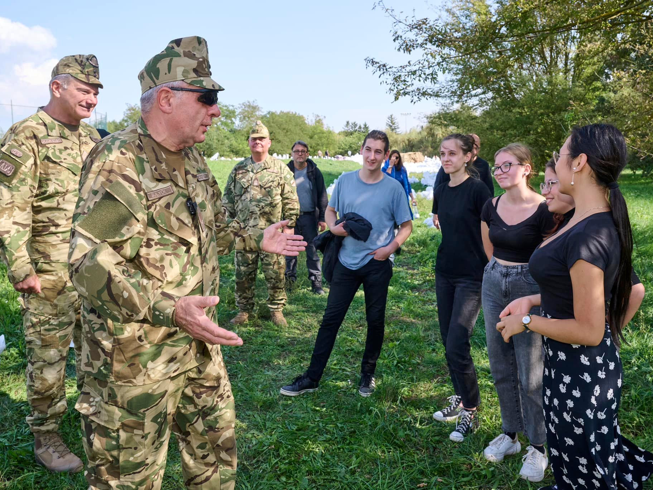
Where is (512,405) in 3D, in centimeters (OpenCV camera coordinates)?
(129, 112, 336)

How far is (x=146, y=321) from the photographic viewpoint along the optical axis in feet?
6.73

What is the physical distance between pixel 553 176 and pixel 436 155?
48.9 m

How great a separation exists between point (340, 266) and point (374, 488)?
1779mm

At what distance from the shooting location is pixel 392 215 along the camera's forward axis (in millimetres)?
4253

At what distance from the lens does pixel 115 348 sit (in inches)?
82.8

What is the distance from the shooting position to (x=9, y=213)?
126 inches

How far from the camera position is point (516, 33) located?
19.4 feet

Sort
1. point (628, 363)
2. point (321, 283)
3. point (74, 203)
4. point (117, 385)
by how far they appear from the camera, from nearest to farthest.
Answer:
point (117, 385) < point (74, 203) < point (628, 363) < point (321, 283)

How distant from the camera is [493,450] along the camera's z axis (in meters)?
3.39

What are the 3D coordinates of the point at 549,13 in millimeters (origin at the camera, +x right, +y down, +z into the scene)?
(2653, -2757, 5738)

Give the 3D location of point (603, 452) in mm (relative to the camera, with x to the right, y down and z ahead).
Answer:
(1298, 974, 2256)

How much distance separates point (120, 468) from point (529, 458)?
8.26 feet

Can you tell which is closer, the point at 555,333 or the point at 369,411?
the point at 555,333

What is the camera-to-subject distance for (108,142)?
2131 millimetres

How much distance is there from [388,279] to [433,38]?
373 centimetres

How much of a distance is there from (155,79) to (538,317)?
6.89ft

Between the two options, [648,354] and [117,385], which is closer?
[117,385]

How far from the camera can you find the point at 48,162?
3.38m

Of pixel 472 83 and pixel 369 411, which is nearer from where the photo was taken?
pixel 369 411

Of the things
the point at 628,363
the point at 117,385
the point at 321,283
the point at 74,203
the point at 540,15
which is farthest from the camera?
the point at 321,283

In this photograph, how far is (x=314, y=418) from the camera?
4015 millimetres

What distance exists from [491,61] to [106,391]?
6267 mm
